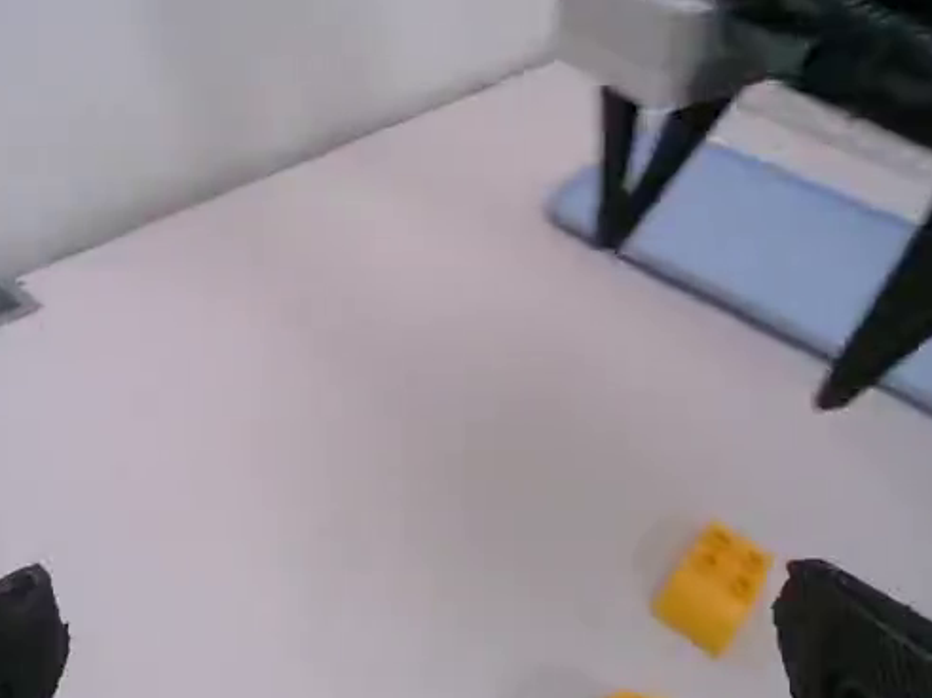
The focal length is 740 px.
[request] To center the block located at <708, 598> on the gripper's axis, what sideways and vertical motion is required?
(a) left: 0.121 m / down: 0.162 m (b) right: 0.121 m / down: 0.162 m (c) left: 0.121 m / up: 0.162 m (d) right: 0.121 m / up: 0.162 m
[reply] b
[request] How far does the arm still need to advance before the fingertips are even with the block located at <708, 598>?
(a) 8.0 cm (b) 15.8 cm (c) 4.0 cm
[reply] b
